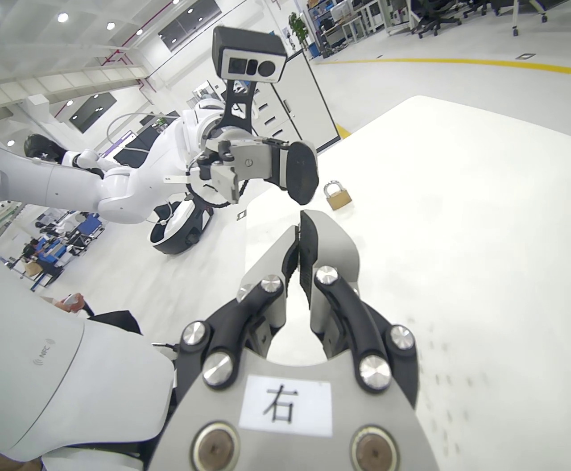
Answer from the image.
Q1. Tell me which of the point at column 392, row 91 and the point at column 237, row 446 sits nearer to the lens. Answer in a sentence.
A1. Between the point at column 237, row 446 and the point at column 392, row 91, the nearer to the camera turns out to be the point at column 237, row 446.

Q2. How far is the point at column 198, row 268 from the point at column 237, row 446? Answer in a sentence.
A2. From the point at column 198, row 268 to the point at column 237, row 446 it is 2.11 m.

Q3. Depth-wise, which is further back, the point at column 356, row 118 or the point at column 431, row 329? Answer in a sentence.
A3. Measured from the camera, the farther of the point at column 356, row 118 and the point at column 431, row 329 is the point at column 356, row 118.

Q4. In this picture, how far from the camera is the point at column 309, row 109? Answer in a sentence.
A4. The distance from the camera to the point at column 309, row 109 is 2.14 m.

